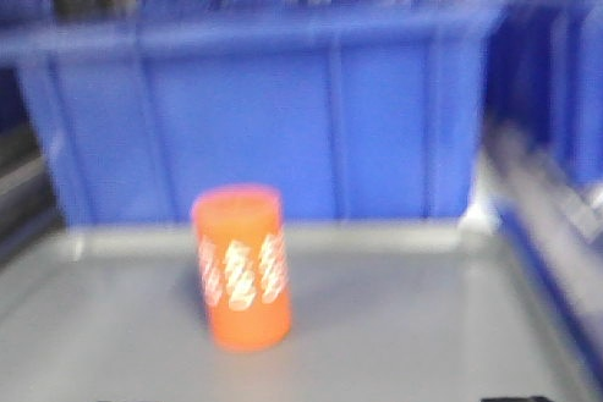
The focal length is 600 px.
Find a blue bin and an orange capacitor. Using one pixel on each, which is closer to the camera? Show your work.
Blue bin: at (340, 106), depth ≈ 43.7 cm
Orange capacitor: at (236, 219), depth ≈ 31.7 cm
Depths: 31.7 < 43.7
Closer: orange capacitor
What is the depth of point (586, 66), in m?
0.538
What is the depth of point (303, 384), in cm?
32.0
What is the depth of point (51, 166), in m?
0.479
